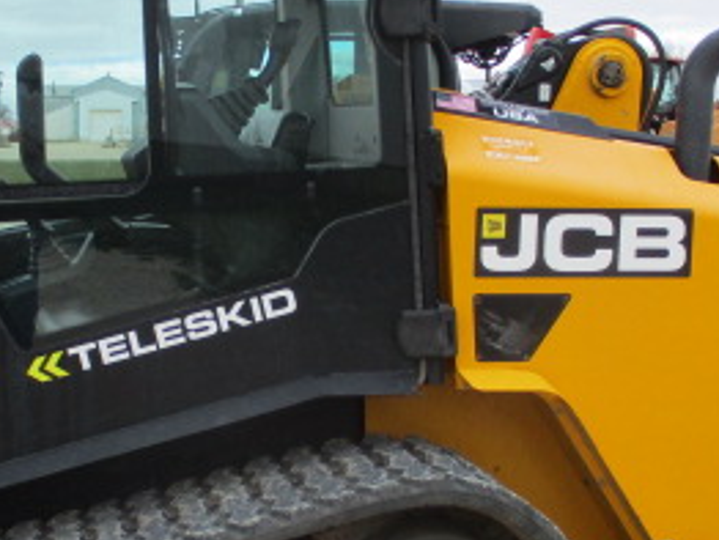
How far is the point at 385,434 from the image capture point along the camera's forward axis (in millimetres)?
3270

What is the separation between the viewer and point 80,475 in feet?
10.1

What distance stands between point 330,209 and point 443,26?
0.61 m

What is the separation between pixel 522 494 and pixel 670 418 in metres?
0.40

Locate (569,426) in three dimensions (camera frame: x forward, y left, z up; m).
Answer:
(3.23, -0.47, -0.36)

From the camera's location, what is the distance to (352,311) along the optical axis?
3.06 meters

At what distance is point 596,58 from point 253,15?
130 centimetres

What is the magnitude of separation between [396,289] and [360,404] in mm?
332

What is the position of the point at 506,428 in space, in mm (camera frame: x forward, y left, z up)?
(3362, -346, -379)

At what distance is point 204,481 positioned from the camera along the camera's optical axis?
3.08 metres

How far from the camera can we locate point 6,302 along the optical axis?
2.94 meters

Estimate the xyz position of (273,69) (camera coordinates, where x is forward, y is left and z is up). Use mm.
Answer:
(3097, 192, 441)

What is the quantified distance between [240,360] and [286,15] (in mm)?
763

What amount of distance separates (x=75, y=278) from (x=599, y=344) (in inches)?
46.6

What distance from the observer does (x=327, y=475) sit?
2.96 meters

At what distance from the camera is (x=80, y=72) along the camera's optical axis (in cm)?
298

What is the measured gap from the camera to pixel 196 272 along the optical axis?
301 centimetres

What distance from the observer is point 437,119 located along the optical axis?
325 cm
